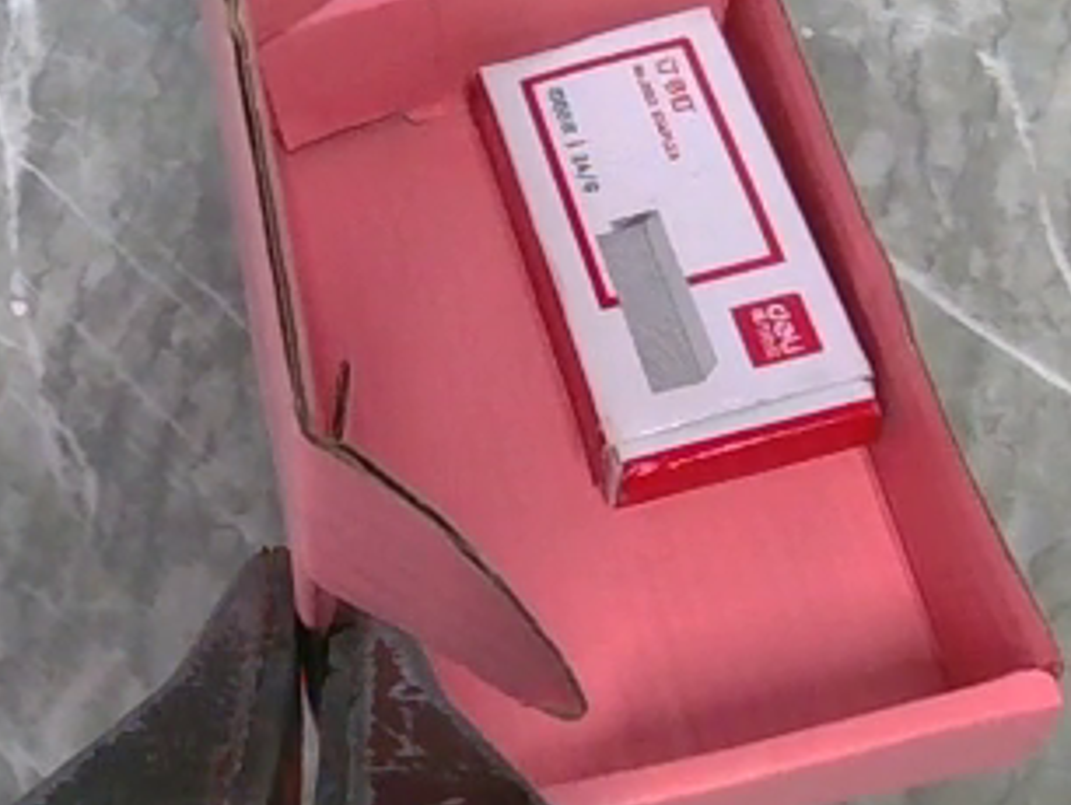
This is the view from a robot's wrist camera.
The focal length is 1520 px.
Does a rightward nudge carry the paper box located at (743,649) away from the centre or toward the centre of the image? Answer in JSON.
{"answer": "away from the centre"}
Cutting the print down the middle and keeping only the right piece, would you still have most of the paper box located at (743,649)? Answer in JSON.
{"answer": "yes"}
